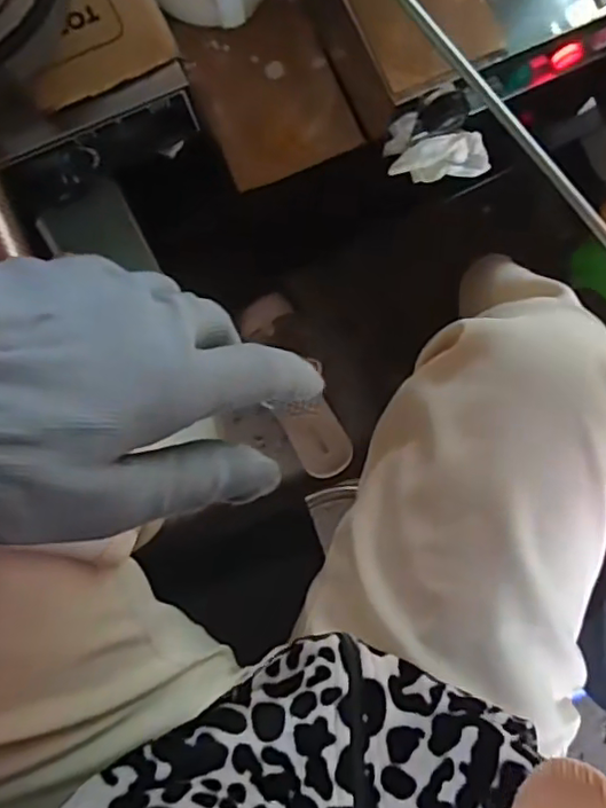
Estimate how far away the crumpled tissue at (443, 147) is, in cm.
60.0
